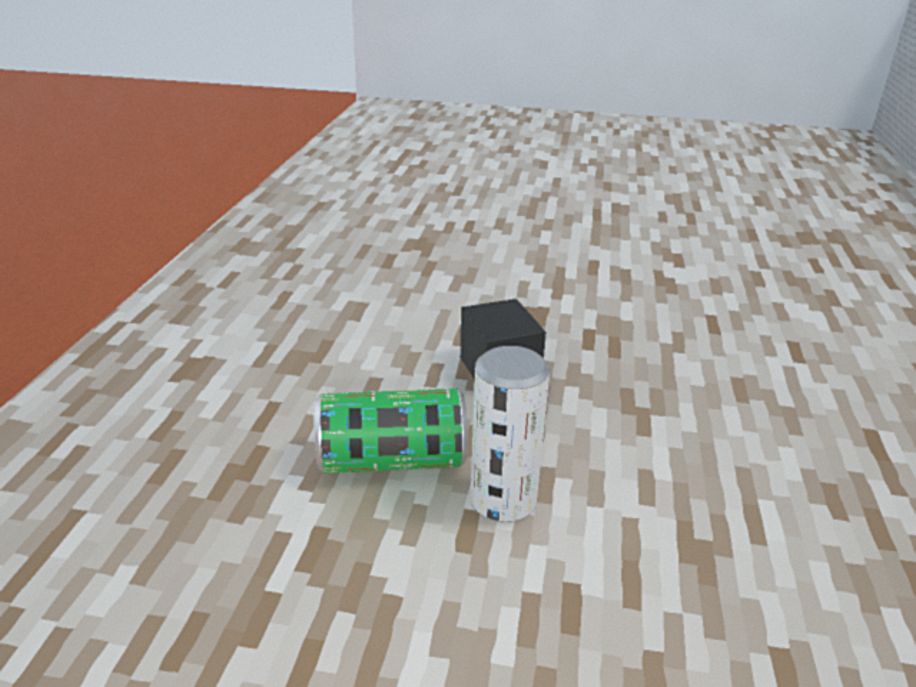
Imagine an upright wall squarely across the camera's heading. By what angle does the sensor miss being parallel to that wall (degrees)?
31

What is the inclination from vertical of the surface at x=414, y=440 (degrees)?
23

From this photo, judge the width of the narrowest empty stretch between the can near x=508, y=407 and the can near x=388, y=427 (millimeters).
12

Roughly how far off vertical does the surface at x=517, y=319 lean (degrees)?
90

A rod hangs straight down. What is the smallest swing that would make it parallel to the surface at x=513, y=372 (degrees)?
89

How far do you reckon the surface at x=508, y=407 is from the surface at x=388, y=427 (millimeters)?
118

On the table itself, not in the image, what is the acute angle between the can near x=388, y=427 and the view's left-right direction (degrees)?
6

